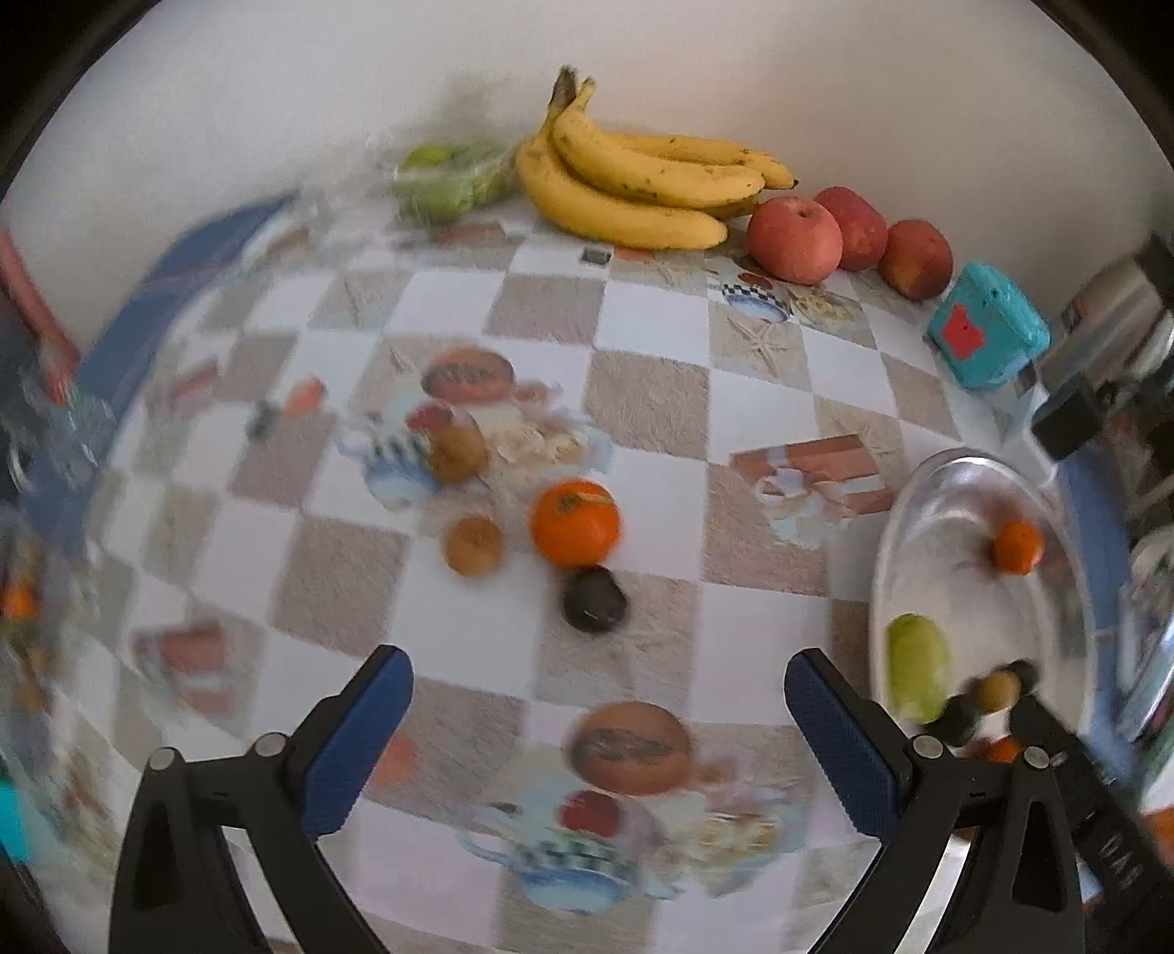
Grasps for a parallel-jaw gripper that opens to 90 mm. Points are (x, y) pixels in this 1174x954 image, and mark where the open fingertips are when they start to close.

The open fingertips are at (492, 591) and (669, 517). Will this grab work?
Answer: Yes

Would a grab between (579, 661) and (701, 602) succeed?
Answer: No

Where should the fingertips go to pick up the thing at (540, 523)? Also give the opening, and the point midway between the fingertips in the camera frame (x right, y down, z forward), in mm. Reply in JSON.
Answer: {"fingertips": [[523, 589], [648, 537]], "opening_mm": 57, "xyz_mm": [-3, 19, 186]}

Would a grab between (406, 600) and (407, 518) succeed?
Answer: No

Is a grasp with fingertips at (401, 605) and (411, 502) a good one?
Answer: No

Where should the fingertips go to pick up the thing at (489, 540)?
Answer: [[475, 601], [481, 509]]

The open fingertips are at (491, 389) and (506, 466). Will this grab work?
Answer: No

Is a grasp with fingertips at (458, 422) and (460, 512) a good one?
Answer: Yes

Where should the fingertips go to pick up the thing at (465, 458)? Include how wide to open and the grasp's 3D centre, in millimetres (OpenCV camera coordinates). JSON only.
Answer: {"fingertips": [[414, 486], [508, 444]], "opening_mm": 49, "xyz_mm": [-62, -24, 202]}

